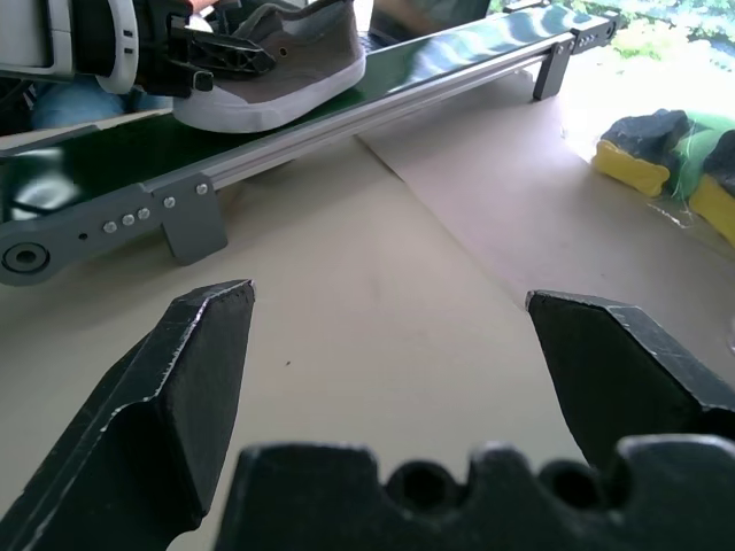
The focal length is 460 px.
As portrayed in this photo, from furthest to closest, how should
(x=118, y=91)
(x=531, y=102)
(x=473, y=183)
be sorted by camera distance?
(x=531, y=102), (x=473, y=183), (x=118, y=91)

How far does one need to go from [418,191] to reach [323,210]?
88 mm

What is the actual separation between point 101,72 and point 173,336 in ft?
0.835

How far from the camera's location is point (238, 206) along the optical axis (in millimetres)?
369

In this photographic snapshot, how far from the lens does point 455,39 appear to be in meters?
0.469

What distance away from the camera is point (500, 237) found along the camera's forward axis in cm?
35.8

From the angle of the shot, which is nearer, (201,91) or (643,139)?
(201,91)

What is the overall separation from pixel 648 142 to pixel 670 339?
399mm

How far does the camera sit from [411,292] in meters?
0.306

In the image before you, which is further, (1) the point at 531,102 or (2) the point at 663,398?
(1) the point at 531,102

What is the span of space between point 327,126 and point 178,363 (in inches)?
12.24

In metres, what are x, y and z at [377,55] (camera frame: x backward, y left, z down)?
(-0.430, -0.014, -0.207)

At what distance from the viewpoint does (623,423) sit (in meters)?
0.071

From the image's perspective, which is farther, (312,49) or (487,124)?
(487,124)

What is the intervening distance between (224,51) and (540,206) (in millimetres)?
274

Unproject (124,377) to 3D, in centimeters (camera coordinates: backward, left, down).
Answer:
(-6.1, 3.2, 1.4)

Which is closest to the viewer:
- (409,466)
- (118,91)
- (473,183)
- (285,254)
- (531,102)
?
(409,466)

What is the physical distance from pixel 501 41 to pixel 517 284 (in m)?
0.295

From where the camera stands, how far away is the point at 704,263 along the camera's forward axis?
1.122ft

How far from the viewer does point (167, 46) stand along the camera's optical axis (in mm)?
265

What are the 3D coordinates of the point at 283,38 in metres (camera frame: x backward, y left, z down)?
(-0.333, 0.058, -0.174)

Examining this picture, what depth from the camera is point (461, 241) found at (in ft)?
1.155

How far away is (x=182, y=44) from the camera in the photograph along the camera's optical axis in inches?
10.72
